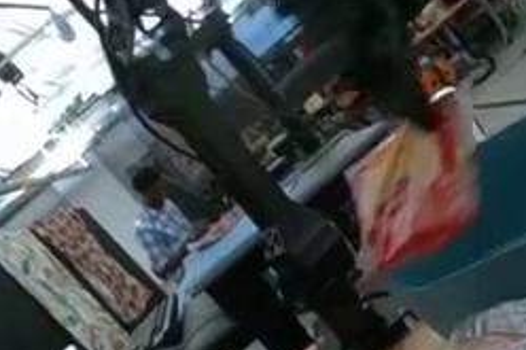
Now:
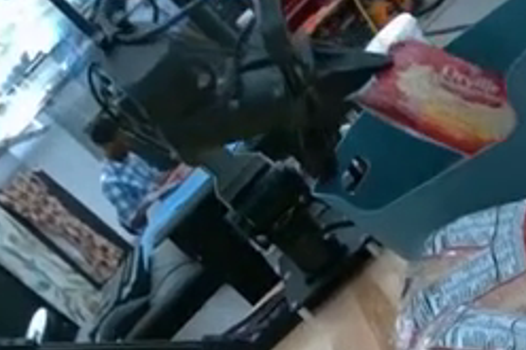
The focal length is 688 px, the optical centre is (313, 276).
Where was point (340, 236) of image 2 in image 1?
[377, 307]
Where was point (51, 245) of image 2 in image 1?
[84, 281]
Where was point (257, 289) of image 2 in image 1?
out of view
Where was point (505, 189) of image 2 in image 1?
out of view
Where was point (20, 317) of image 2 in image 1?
out of view
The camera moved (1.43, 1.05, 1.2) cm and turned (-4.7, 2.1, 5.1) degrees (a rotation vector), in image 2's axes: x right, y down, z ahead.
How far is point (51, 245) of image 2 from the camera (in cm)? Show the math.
Same point in image 1: (84, 281)
Lens distortion: small
Corrected for the turn = (84, 281) rotated by (4.7, -2.1, -5.1) degrees = (54, 246)
Shift in x = 54 - 51 = 3 px, too small to triangulate
Depth by eye: about 603.6 cm
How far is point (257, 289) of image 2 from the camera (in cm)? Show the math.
Same point in image 1: out of view, so can't triangulate
Depth by eye: about 116.6 cm
